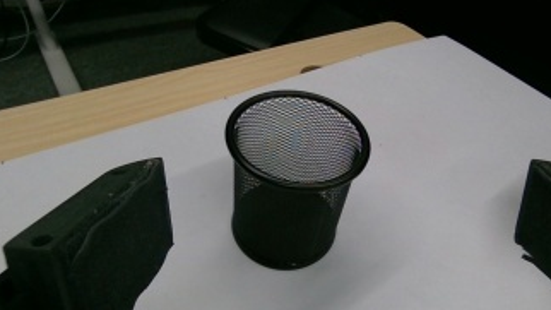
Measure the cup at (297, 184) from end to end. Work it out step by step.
Physical size ≈ 12.7 cm
Opposite edges: (297, 91), (297, 268)
Size in the image = 268 - 91 = 177 px
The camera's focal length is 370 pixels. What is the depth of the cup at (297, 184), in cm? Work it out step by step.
Distance from the camera = focal length · physical size / size in the image = 370 · 12.7 / 177 = 26.5 cm
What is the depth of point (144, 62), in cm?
149.4
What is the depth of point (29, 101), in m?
1.24
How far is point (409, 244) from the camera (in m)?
0.31
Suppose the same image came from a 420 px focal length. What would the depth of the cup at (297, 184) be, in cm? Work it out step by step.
Distance from the camera = focal length · physical size / size in the image = 420 · 12.7 / 177 = 30.1 cm
